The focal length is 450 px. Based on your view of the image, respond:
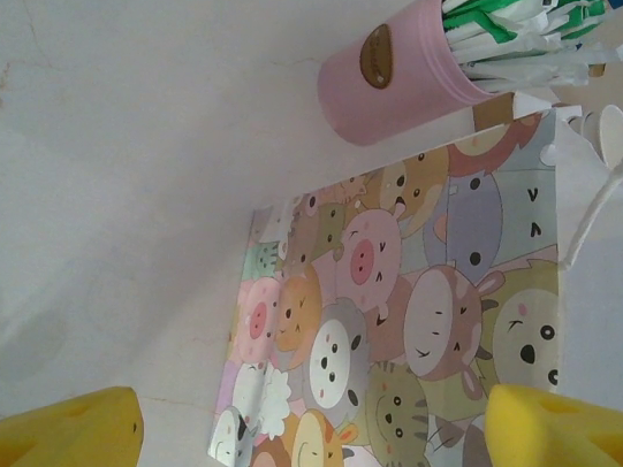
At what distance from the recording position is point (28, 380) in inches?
11.43

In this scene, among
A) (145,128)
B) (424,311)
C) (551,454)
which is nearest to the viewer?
(551,454)

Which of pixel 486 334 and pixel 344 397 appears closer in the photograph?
pixel 486 334

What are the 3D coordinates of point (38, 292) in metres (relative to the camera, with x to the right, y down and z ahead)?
(-0.184, 0.040, 0.300)

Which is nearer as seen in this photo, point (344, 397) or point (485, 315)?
point (485, 315)

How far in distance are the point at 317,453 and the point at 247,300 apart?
0.146 meters

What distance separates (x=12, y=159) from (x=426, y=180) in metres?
0.270

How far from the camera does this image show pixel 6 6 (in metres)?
0.309

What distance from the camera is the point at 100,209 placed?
330mm

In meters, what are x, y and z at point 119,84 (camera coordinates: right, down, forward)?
(-0.149, -0.116, 0.349)

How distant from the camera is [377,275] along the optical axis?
9.70 inches

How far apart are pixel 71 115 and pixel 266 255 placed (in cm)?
17.7

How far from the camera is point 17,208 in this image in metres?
0.299

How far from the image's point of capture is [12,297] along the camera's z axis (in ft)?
0.954

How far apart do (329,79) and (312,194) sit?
185 millimetres

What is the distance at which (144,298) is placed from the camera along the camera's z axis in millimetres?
341

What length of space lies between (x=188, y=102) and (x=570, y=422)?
37.1 cm

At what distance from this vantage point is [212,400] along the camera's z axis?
1.194 feet

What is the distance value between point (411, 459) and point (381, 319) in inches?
2.66

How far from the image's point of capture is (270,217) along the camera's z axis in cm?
37.4

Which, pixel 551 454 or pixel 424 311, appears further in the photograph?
pixel 424 311

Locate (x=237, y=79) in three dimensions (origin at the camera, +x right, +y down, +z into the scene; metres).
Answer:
(-0.067, -0.140, 0.414)

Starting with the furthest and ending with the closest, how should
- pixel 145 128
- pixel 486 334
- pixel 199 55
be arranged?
pixel 199 55, pixel 145 128, pixel 486 334
